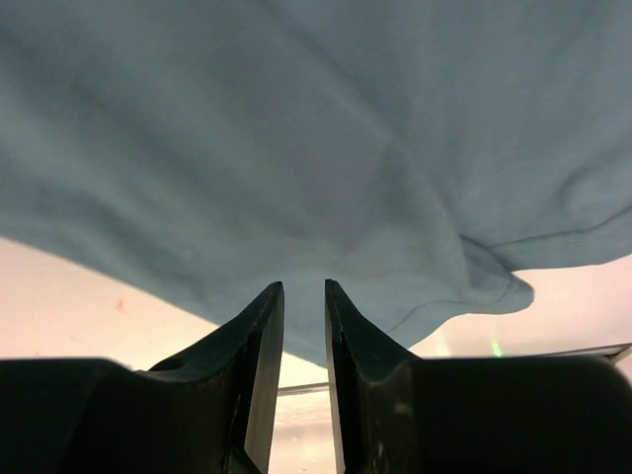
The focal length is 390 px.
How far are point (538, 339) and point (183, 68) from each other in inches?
12.34

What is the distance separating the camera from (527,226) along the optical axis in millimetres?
186

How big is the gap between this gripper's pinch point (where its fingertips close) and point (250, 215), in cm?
3.6

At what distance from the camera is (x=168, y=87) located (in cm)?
11.2

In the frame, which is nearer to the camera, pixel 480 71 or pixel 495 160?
pixel 480 71

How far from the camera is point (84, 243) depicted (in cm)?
15.1

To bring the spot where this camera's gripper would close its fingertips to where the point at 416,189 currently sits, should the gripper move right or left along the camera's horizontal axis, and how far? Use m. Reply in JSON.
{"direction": "right", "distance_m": 0.045}

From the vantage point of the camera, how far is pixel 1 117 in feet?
0.364

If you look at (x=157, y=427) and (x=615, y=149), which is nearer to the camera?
(x=157, y=427)

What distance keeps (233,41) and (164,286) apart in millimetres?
113

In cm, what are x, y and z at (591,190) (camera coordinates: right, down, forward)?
(12.5, -2.3, 17.7)

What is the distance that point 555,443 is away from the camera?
0.029 metres

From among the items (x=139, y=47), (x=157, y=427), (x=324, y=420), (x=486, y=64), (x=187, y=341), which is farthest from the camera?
(x=324, y=420)

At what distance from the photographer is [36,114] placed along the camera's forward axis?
11.1 cm

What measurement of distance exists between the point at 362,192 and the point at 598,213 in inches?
4.75

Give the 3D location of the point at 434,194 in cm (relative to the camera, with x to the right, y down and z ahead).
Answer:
(4.8, -1.9, 16.1)

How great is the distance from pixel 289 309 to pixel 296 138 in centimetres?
10.8

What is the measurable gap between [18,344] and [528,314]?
31.0cm

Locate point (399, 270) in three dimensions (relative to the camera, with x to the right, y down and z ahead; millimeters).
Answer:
(40, 15, 194)

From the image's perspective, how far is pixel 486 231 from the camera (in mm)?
183

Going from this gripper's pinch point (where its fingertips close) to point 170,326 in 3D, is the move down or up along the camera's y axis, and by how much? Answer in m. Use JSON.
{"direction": "down", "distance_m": 0.028}

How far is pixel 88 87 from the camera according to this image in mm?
108

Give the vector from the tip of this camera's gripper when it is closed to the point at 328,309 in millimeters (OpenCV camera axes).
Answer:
(8, 2, -29)

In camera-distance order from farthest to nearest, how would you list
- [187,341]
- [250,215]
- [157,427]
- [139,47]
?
[187,341] → [250,215] → [139,47] → [157,427]

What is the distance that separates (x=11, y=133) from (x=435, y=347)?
0.891 ft

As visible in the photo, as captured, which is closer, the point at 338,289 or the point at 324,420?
the point at 338,289

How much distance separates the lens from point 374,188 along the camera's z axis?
0.154 meters
